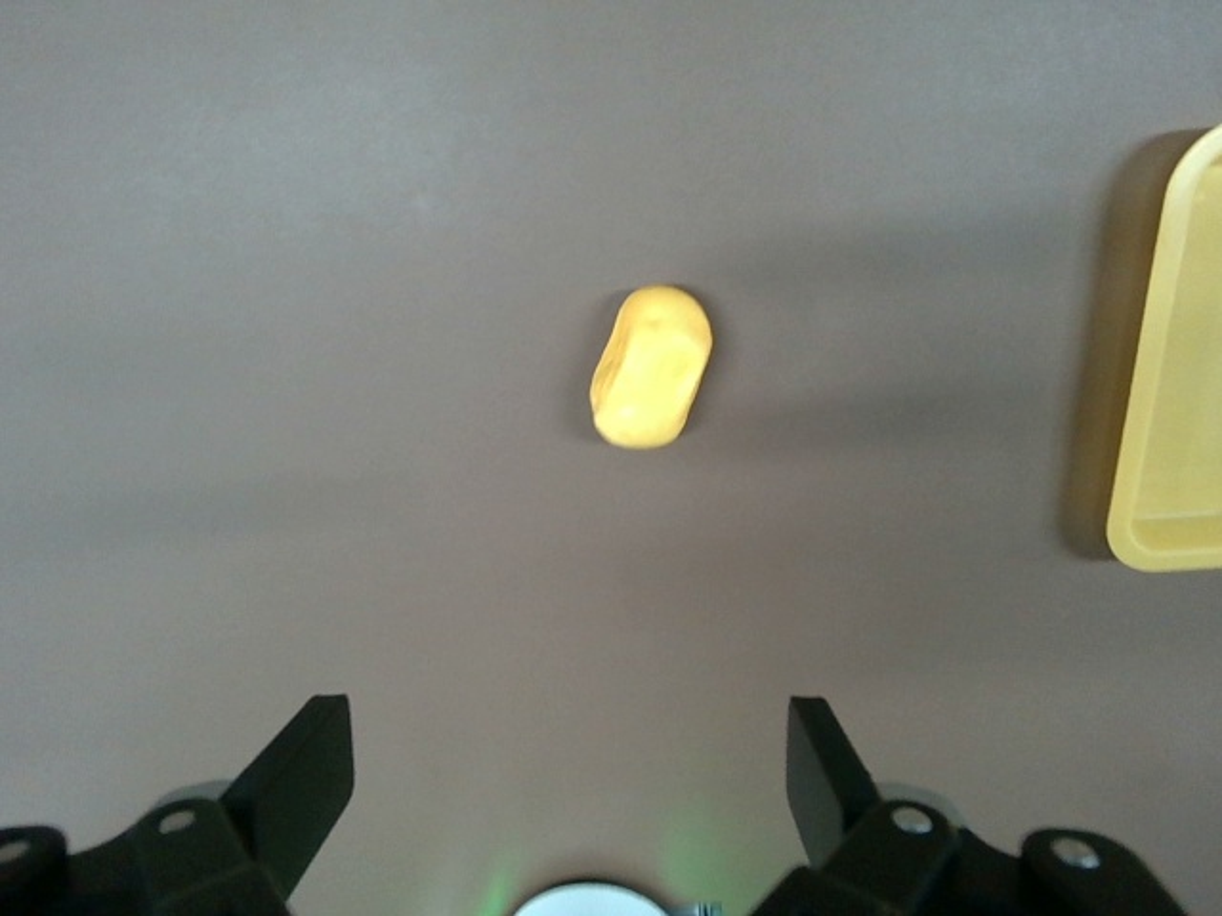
camera to the potato seen at [650, 365] distance pls
Measure in cm.

roughly 41.7 cm

The potato seen at [650, 365]: how wide in cm?

roughly 6.1 cm

how far between the potato seen at [650, 365] and the tray seen at [1169, 382]
Measure in cm.

roughly 31.7 cm

Checking: how far is the tray seen at [1169, 382] from my camera right now in cm?

roughly 44.4 cm

